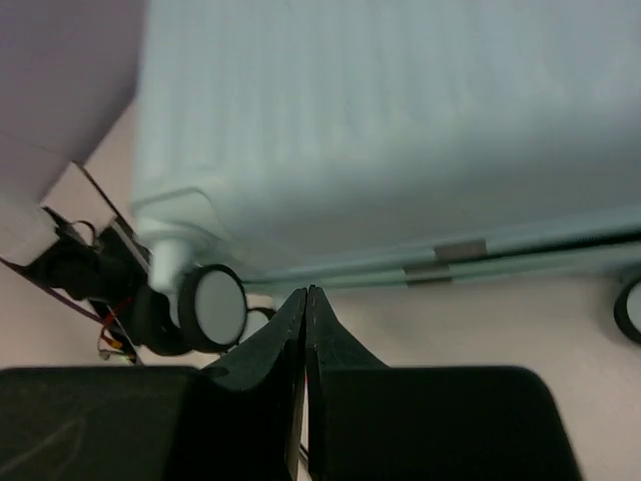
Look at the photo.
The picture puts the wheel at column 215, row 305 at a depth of 0.231 metres.
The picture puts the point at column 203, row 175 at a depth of 0.211 metres.
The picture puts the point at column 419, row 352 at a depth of 0.381 metres.
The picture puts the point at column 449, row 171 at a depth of 0.180 metres.
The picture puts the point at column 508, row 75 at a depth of 0.167 metres.
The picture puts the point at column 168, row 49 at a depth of 0.259 metres.
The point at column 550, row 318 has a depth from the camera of 0.345 metres.
